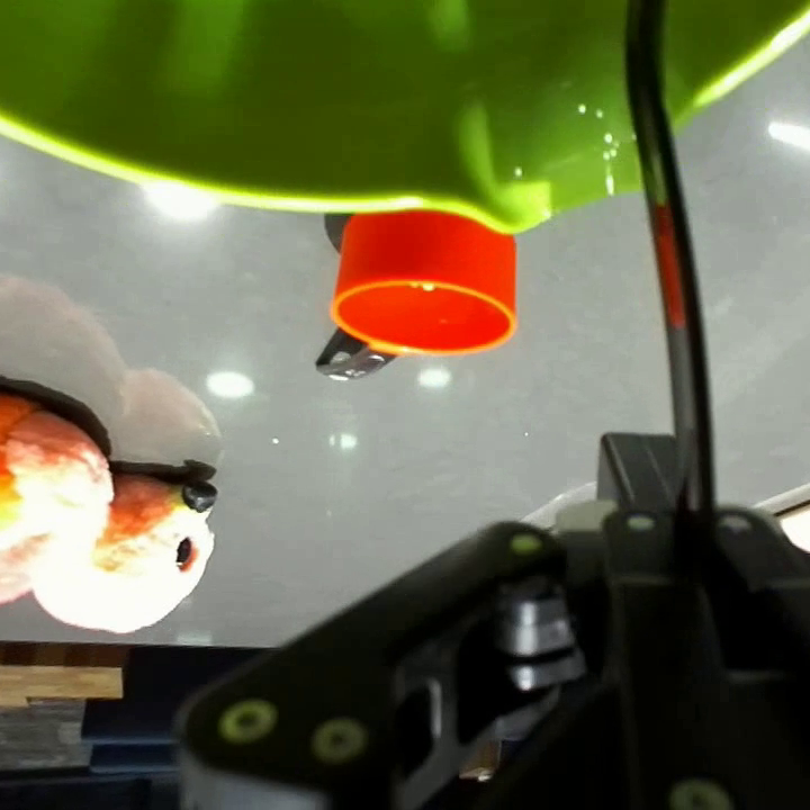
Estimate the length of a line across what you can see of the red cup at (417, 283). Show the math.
Real size ≈ 5.8 cm
Opposite edges: (335, 283), (515, 283)
Apparent size = 515 - 335 = 180 px
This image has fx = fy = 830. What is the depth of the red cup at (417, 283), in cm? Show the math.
Distance = focal length · real size / apparent size = 830 · 5.8 / 180 = 26.7 cm
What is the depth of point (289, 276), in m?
0.311
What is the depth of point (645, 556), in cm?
12.0
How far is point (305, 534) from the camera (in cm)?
53.1
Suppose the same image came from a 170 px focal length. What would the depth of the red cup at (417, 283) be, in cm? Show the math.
Distance = focal length · real size / apparent size = 170 · 5.8 / 180 = 5.5 cm
